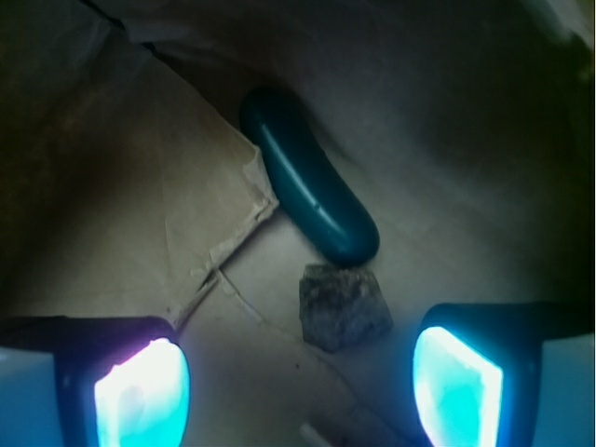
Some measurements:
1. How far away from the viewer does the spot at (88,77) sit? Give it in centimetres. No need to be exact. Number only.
12
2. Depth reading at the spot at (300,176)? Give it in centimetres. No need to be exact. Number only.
11
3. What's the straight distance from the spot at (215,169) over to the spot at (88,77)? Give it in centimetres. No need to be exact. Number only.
7
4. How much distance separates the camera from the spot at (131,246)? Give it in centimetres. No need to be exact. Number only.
13
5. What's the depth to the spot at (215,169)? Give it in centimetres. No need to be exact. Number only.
12
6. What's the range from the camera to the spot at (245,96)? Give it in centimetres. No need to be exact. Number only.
12
